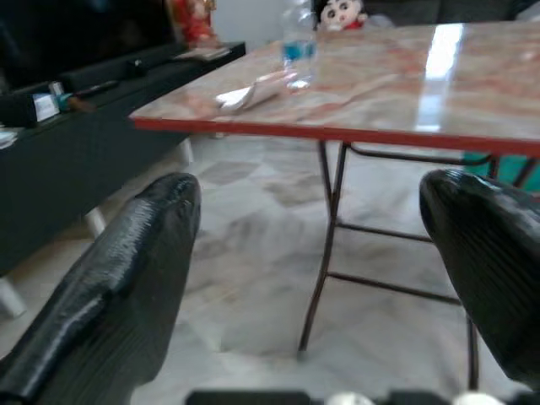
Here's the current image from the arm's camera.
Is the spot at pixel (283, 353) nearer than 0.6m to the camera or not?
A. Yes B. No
B
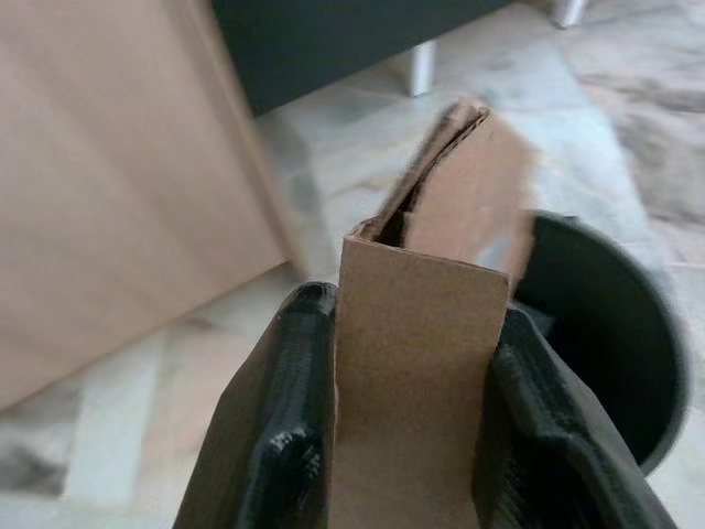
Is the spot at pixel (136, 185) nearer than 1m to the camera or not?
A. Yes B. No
A
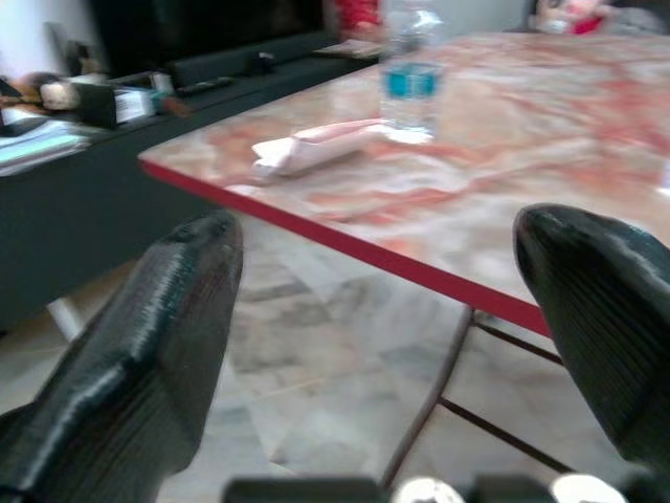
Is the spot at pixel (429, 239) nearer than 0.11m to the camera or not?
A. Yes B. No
B
